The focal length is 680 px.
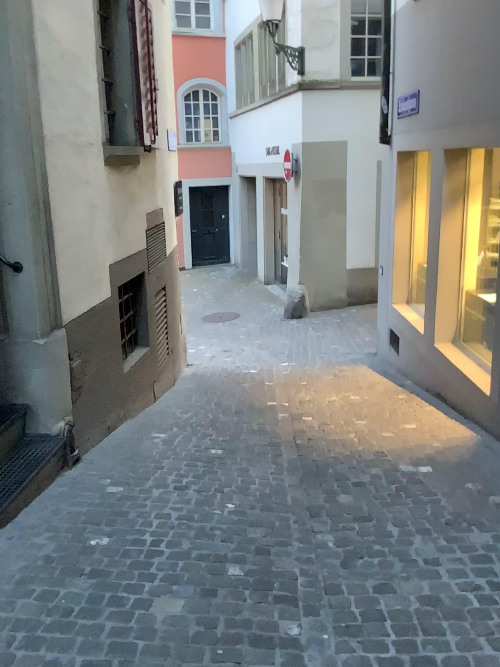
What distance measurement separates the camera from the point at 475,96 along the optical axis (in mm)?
4791

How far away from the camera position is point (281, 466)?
14.2 feet

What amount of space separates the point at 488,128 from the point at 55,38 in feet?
9.47

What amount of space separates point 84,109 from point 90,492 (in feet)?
8.02

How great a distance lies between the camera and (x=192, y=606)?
2542 millimetres

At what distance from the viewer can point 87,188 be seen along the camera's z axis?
4446mm

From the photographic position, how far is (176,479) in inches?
157

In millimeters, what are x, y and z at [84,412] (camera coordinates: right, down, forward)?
(-1146, 544, 4667)

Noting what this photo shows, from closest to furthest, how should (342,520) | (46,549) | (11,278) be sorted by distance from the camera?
(46,549) → (342,520) → (11,278)

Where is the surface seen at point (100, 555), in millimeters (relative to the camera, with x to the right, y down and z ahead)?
(-646, 957, 2917)

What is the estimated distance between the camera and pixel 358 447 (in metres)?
4.73

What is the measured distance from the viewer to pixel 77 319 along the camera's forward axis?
4503 mm

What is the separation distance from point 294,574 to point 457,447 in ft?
6.95

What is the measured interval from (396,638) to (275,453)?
7.55 ft

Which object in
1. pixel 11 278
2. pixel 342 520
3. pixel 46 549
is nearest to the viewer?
pixel 46 549

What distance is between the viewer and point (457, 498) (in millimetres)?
3635

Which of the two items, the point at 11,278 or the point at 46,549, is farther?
the point at 11,278

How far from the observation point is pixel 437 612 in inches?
98.7

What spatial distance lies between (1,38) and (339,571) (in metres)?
3.08

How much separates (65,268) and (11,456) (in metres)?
1.16

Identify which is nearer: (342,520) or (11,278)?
(342,520)

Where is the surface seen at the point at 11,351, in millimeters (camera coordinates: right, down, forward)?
(-1371, 104, 3858)
